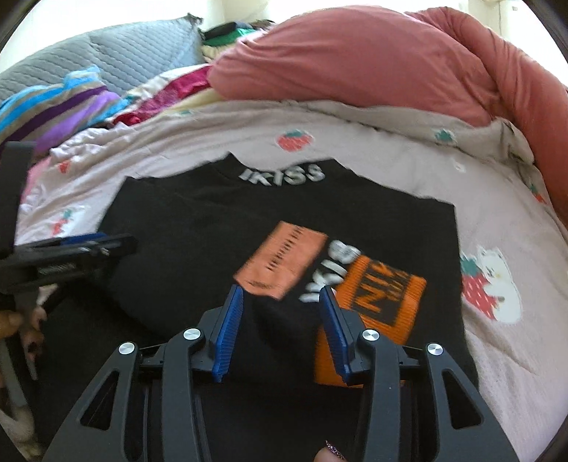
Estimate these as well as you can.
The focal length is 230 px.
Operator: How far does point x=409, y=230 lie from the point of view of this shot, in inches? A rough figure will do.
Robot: 7 in
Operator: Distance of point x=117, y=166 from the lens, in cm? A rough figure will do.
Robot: 33 cm
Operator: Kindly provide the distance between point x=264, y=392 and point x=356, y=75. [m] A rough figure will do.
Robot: 0.46 m
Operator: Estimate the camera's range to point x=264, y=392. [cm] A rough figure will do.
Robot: 10 cm
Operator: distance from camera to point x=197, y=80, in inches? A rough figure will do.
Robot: 29 in
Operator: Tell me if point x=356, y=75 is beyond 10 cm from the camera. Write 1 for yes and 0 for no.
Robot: 1
